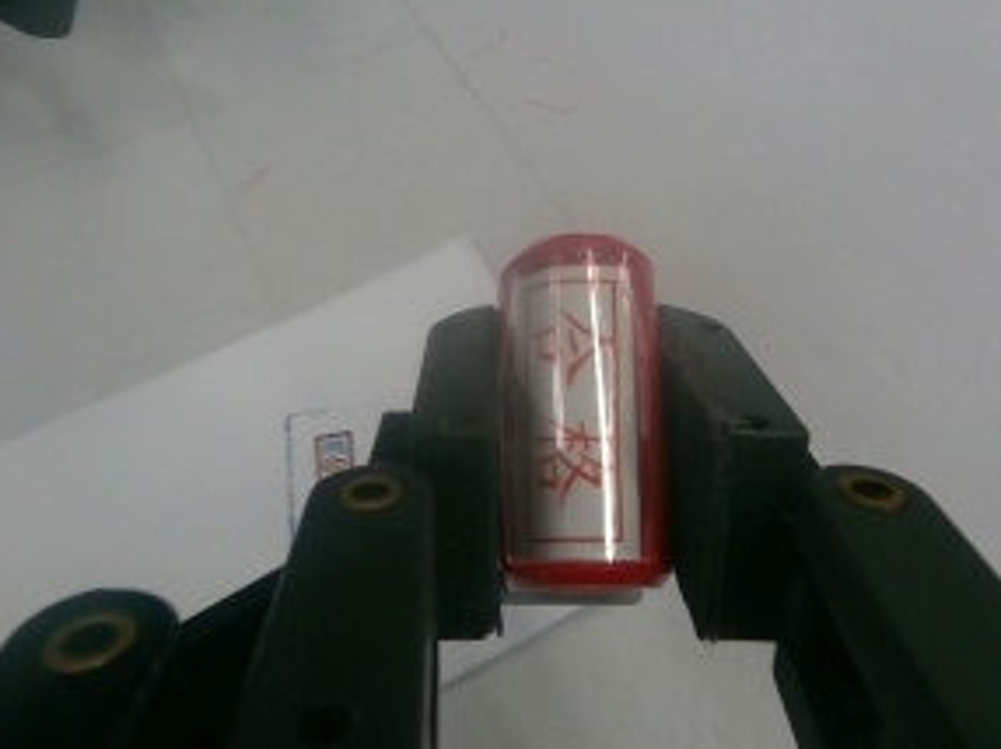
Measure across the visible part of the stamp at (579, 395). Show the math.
True span ≈ 4.4 cm
Opposite edges: (574, 235), (587, 595)
Span in the image = √((587 - 574)² + (595 - 235)²) = 360 px
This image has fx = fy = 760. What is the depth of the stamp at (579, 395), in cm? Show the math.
Depth = focal length · true span / span in the image = 760 · 4.4 / 360 = 9.3 cm
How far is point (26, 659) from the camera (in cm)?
5.6
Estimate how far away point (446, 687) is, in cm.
16.6
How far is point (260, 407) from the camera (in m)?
0.204
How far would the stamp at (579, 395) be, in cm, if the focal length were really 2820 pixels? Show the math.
Depth = focal length · true span / span in the image = 2820 · 4.4 / 360 = 34.5 cm
